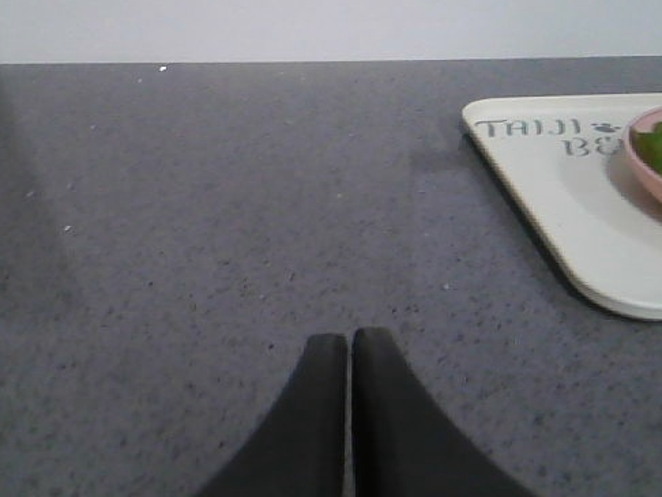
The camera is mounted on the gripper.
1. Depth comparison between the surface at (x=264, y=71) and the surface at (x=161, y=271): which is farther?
The surface at (x=264, y=71)
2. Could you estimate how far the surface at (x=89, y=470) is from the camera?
Approximately 0.234 meters
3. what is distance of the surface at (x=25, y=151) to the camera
Approximately 0.460 meters
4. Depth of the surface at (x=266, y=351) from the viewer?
Approximately 0.283 meters
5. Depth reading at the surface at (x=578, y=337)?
Approximately 0.294 meters
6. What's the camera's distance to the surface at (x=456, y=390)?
Approximately 0.264 meters
